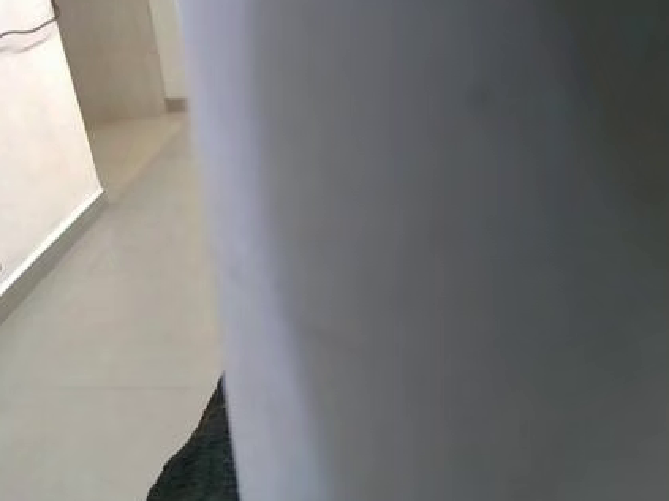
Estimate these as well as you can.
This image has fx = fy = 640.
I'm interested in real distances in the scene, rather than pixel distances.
What's the straight distance from the spot at column 446, row 133 over to the spot at column 453, row 342?
15 mm
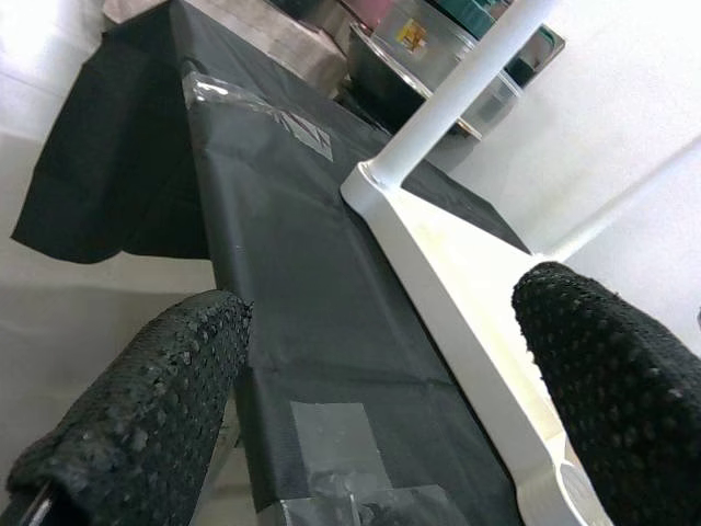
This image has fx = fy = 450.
What's the straight distance from the spot at column 274, row 41 over to the spot at column 607, row 228?
918 mm
